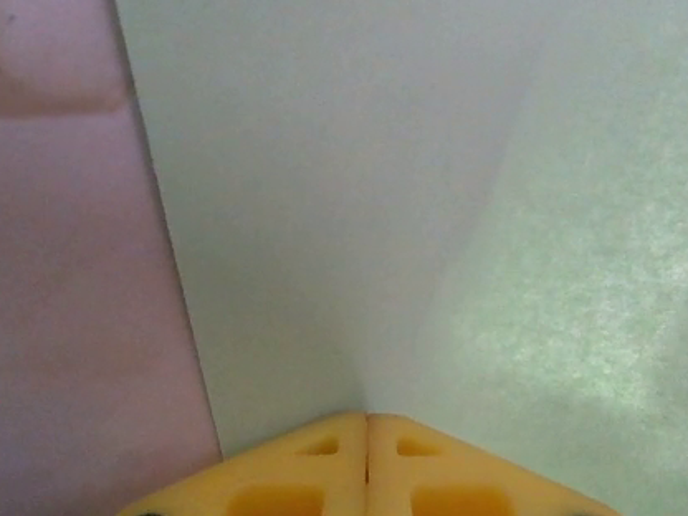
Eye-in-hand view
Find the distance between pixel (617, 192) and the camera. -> 0.117 meters
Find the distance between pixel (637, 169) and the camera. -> 0.119 meters
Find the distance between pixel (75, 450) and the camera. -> 0.070 meters
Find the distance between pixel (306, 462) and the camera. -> 0.077 meters
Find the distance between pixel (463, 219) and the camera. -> 0.095 meters
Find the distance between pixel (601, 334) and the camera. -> 0.124 meters
